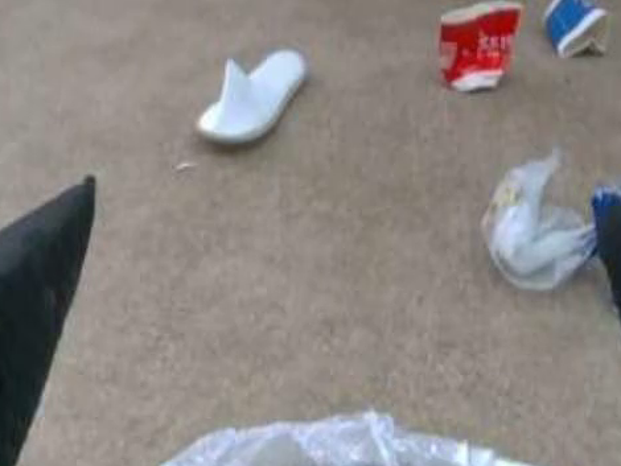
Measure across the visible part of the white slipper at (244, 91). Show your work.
Real size ~ 9.4 cm
Endpoints: (223, 81), (282, 110)
Size in pixels = sqrt((282 - 223)**2 + (110 - 81)**2) = 66 px
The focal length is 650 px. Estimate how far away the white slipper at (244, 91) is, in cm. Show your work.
Depth = focal length * real size / size in pixels = 650 * 9.4 / 66 = 92.6 cm
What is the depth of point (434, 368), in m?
0.652
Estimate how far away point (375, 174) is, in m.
0.901
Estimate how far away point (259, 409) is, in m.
0.611
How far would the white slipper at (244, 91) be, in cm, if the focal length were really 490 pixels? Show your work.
Depth = focal length * real size / size in pixels = 490 * 9.4 / 66 = 69.8 cm
